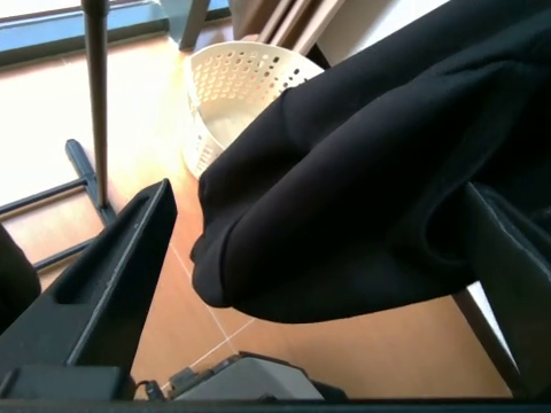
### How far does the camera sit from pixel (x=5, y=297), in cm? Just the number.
32.0

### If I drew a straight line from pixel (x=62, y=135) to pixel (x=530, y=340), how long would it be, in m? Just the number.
1.205

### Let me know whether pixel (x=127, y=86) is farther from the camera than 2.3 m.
no

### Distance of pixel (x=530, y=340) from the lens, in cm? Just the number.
11.1

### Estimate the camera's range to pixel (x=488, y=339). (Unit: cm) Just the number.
134.5

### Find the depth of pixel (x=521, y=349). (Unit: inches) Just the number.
4.5

